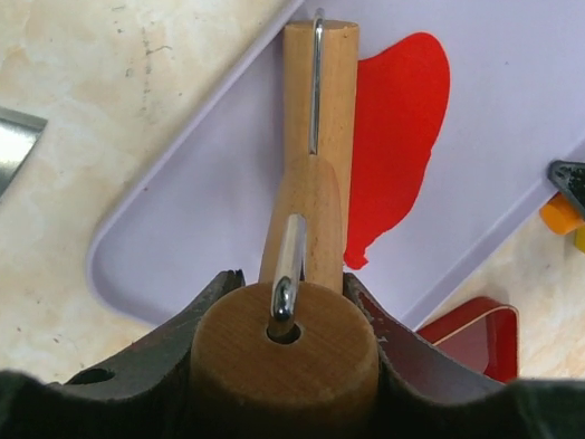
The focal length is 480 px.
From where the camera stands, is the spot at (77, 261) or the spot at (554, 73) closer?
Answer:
The spot at (77, 261) is the nearer one.
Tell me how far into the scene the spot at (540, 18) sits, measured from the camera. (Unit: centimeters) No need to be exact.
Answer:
Close to 25 centimeters.
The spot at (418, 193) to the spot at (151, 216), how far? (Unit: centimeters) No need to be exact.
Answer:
Roughly 15 centimeters in a straight line.
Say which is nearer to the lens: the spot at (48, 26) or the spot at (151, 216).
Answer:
I'd say the spot at (48, 26).
